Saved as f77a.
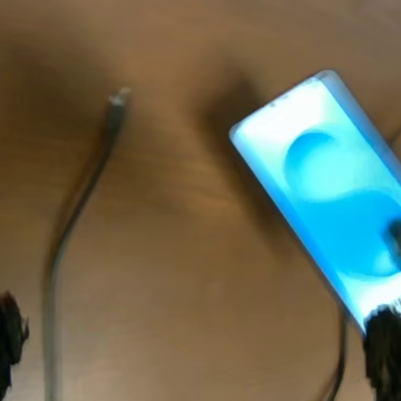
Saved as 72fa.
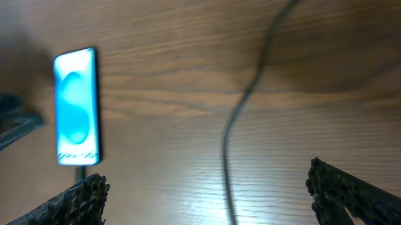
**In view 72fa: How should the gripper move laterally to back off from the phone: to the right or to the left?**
right

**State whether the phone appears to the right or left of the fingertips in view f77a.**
right

